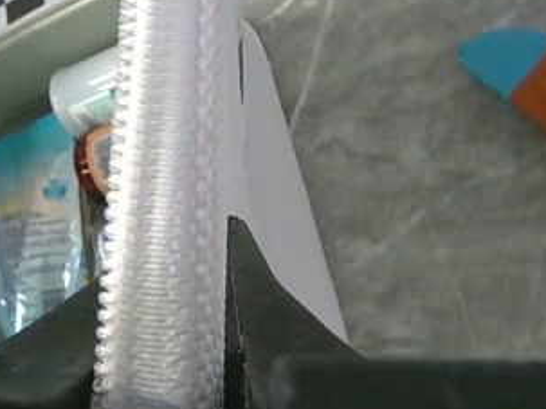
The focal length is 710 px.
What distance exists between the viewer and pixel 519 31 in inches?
12.40

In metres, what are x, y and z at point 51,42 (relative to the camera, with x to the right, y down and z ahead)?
(-0.124, -0.090, 0.381)

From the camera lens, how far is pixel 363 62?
37.8 centimetres

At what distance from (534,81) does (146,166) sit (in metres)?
0.268

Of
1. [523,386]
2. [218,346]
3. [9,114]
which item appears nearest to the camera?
[523,386]

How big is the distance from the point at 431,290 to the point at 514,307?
3.8cm

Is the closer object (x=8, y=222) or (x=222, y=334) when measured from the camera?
(x=222, y=334)

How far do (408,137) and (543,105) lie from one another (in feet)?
0.242

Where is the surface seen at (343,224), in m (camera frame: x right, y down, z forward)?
(0.036, 0.010, 0.372)

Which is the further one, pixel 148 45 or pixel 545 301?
pixel 545 301

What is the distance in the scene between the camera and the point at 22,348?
0.079 meters

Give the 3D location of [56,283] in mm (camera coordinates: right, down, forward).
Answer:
(-126, 46, 408)

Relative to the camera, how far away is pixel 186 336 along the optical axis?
73 millimetres

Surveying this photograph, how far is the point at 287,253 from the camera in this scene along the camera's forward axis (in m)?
0.349

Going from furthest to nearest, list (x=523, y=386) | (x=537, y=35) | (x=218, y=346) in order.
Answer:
(x=537, y=35), (x=218, y=346), (x=523, y=386)

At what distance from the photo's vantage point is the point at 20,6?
1.541ft

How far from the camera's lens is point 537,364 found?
0.115 ft

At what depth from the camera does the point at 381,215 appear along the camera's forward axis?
364 millimetres

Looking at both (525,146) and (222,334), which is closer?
(222,334)

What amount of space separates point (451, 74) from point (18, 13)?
0.296 m

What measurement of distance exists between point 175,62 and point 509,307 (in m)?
0.286

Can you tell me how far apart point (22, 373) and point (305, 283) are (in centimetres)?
28.5

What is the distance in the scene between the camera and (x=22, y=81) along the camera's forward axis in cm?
42.4
